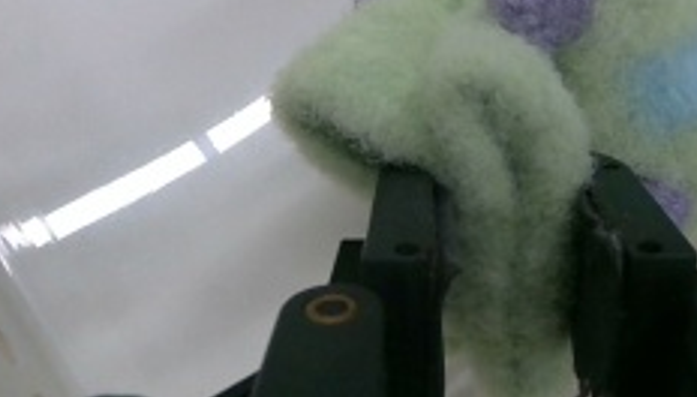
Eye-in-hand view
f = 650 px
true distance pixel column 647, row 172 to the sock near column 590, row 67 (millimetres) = 20
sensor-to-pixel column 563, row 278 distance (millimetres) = 92
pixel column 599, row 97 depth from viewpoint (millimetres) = 90
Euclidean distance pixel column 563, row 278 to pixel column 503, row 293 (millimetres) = 9
